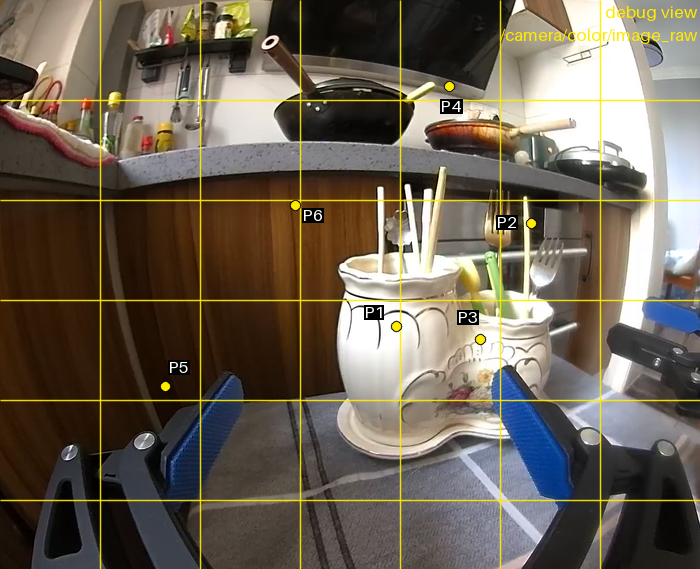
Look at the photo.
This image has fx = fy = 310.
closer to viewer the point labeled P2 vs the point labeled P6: the point labeled P6
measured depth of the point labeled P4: 101.0 centimetres
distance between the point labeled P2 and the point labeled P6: 52.3 centimetres
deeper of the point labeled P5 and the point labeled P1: the point labeled P5
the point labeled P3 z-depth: 20.1 centimetres
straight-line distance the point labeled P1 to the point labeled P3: 6.5 centimetres
